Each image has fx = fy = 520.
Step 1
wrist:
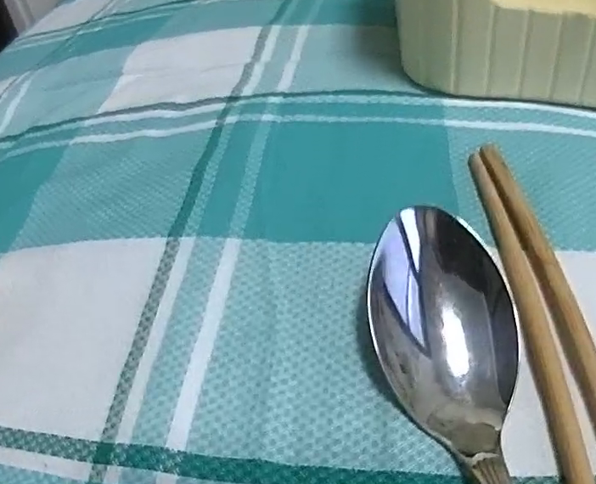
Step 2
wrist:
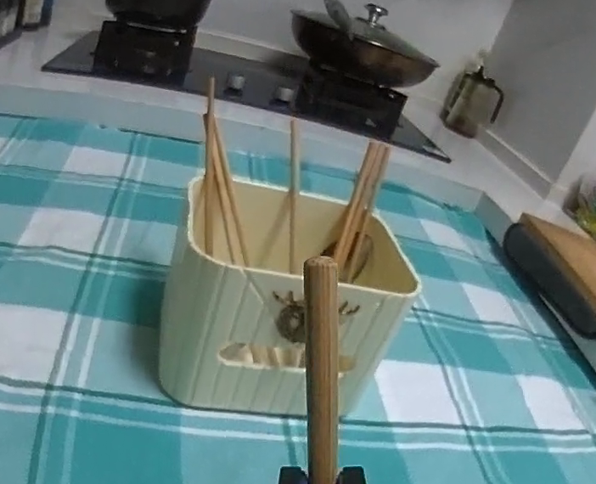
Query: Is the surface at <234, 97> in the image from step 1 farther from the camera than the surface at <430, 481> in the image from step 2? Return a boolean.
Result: false
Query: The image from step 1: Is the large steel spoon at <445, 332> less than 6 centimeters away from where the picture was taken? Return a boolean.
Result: false
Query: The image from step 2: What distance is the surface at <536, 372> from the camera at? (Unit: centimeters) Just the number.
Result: 53.8
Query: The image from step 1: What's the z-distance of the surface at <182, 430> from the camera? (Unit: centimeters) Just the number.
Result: 12.9
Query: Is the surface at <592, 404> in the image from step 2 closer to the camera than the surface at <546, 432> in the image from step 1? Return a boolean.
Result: false
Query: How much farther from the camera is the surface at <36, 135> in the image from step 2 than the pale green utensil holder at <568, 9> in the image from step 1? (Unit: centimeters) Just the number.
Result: 47.6
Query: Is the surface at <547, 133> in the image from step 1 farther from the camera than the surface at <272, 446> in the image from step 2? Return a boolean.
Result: false
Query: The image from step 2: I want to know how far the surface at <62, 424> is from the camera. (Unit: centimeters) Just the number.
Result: 30.4
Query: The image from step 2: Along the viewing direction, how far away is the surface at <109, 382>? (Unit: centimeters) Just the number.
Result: 34.9
